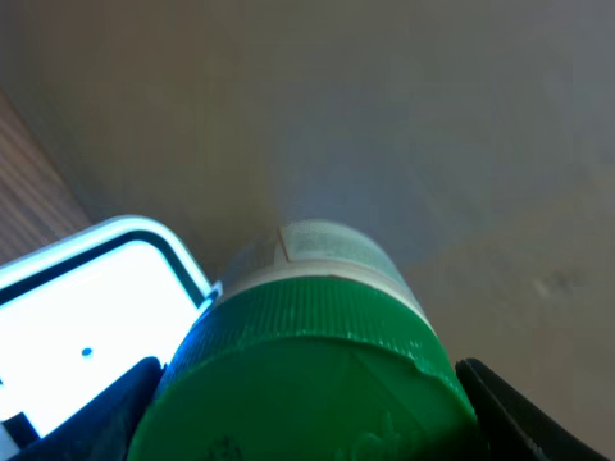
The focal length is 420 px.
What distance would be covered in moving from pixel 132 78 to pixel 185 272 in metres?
0.13

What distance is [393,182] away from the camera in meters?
0.21

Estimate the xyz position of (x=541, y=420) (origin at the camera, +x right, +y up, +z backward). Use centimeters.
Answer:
(3.7, -3.0, -6.4)

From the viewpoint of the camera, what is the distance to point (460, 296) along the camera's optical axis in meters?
0.21

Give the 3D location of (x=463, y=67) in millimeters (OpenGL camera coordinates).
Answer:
(69, 72, -179)

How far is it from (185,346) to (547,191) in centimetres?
16.9

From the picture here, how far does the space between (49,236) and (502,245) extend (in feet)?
0.83

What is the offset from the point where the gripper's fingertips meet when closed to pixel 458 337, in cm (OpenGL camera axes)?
(7.6, -2.2, -12.2)

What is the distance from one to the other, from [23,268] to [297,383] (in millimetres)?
143

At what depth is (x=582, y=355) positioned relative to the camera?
194 mm

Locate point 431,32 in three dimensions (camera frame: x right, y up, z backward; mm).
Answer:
(55, 87, -180)

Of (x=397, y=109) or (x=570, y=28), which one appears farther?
(x=397, y=109)

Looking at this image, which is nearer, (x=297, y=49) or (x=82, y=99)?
(x=297, y=49)

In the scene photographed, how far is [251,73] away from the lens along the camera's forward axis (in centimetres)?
22.0

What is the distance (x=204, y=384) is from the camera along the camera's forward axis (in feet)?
0.22

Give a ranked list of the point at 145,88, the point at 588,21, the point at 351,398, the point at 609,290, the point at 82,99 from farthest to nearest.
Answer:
the point at 82,99
the point at 145,88
the point at 609,290
the point at 588,21
the point at 351,398

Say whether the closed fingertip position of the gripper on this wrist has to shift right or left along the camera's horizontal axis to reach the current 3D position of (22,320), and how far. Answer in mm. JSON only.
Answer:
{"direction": "left", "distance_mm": 107}

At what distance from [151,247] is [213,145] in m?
0.07

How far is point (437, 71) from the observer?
18.4 centimetres

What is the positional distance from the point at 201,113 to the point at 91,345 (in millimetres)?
136

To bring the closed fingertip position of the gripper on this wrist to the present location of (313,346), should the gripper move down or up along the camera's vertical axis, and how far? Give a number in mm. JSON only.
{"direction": "up", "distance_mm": 16}

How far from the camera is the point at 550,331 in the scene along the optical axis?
0.20 metres

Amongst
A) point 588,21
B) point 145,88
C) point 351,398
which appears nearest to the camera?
point 351,398

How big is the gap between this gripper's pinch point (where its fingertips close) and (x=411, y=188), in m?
0.13

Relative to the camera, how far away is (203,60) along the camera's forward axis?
0.23 m

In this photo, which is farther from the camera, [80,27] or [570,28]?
[80,27]

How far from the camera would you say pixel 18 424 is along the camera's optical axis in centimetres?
14.2
